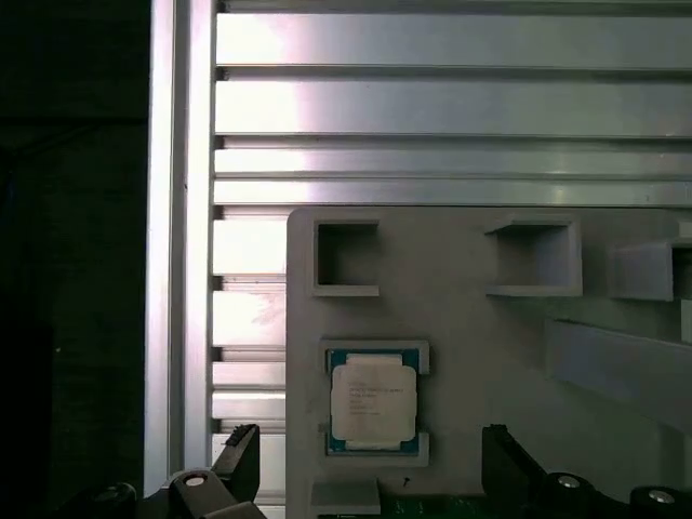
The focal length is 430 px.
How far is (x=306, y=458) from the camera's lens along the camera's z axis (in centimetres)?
23.0

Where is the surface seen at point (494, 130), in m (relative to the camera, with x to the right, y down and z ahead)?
(0.085, -0.077, 0.243)

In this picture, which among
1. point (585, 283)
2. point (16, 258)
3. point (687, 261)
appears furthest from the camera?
point (16, 258)

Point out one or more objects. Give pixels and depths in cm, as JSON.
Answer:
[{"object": "cpu", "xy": [373, 403], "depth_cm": 21.6}]

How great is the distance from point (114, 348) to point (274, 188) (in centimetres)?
102.3

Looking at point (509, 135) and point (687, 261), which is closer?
point (687, 261)

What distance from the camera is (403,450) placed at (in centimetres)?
21.9

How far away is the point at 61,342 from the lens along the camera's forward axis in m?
1.075

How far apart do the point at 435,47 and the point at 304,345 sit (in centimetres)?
18.4

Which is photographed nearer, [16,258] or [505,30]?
[505,30]

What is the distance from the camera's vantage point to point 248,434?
0.134 metres

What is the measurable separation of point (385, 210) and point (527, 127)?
0.312 feet

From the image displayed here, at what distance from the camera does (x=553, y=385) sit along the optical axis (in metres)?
0.233

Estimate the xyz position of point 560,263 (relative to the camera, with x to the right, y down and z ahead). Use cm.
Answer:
(10.4, -0.1, 20.5)

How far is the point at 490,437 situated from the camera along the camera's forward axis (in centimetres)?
13.5

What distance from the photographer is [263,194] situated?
0.796 ft

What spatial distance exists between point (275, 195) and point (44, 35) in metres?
1.241

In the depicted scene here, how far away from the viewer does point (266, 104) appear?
24.3cm
